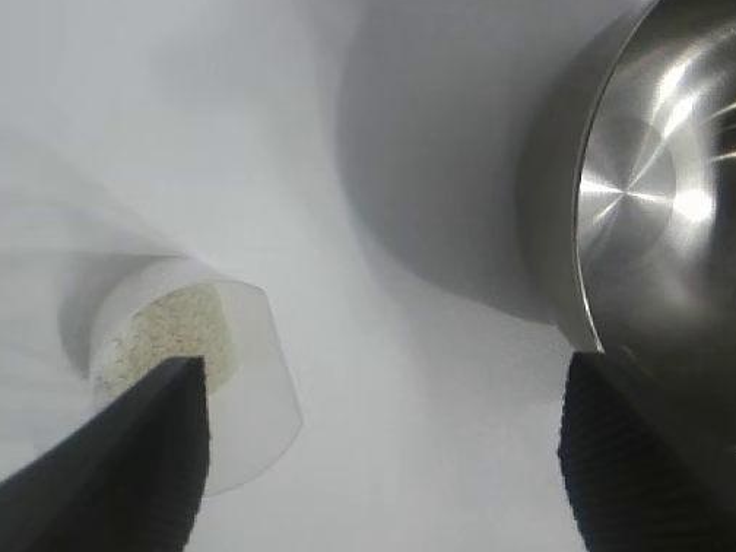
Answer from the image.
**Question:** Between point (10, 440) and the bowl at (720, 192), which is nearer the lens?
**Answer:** Point (10, 440)

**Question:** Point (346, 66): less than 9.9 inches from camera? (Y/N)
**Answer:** N

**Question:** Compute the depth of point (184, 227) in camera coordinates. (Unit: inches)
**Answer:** Roughly 12.4 inches

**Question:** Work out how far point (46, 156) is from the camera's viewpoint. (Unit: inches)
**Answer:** Roughly 11.5 inches

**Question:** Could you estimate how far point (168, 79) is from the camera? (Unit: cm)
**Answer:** Roughly 30.5 centimeters

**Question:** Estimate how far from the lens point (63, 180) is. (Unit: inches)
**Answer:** Roughly 11.6 inches

